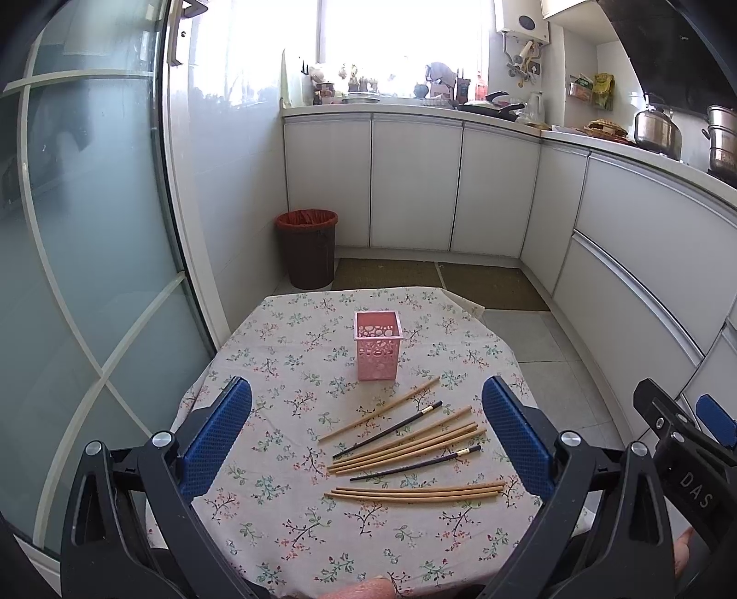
object width the pink perforated holder located at 378,344 ... 7.0 centimetres.
the pink perforated holder located at 378,344 length estimate ... 12.4 centimetres.
estimated depth of the pink perforated holder located at 378,344 ... 44.6 centimetres.
d(the pink perforated holder located at 378,344, the floral tablecloth located at 286,516) ... 29.6 centimetres.
nearer of the floral tablecloth located at 286,516 and the dark waste bin located at 307,249 ... The floral tablecloth.
